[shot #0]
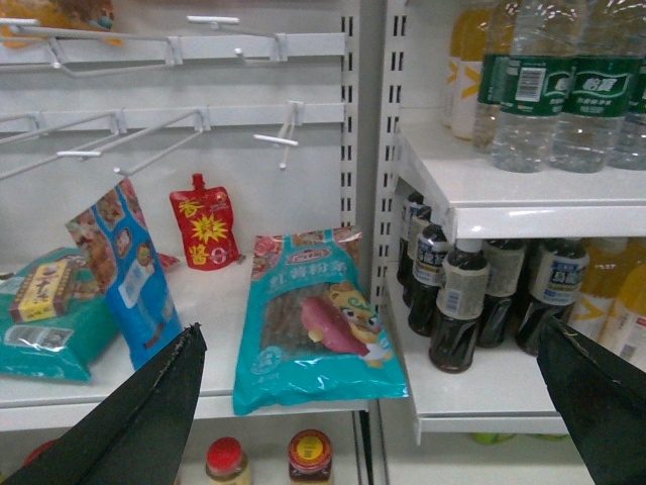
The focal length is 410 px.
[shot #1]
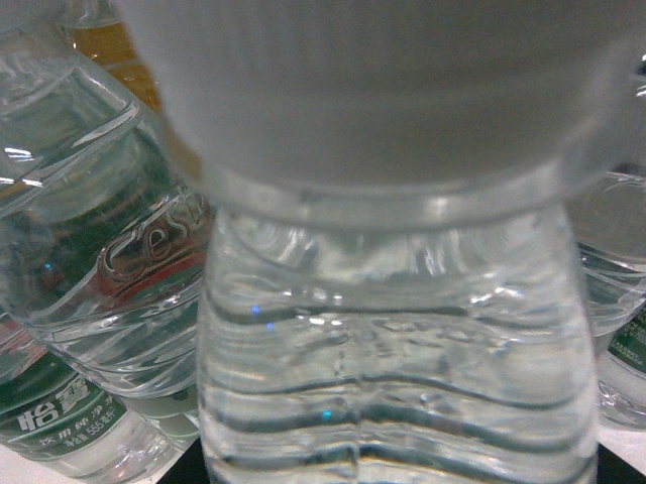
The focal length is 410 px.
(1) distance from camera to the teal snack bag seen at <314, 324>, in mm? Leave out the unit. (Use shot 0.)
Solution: 534
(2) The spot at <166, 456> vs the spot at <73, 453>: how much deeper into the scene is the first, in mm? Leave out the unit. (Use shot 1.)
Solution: 41
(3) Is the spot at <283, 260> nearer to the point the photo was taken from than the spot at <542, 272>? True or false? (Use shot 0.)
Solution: False
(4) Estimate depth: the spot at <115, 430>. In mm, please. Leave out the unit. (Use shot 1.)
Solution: 168
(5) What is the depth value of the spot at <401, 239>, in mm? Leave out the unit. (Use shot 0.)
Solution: 752
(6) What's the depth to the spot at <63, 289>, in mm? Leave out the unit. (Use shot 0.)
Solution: 558
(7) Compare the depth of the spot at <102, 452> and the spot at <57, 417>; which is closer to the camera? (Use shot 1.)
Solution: spot at <57, 417>
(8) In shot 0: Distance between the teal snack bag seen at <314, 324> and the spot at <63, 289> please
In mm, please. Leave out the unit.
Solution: 349
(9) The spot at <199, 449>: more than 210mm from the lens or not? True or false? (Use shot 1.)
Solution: False
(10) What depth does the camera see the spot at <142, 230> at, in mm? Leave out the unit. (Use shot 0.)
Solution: 527
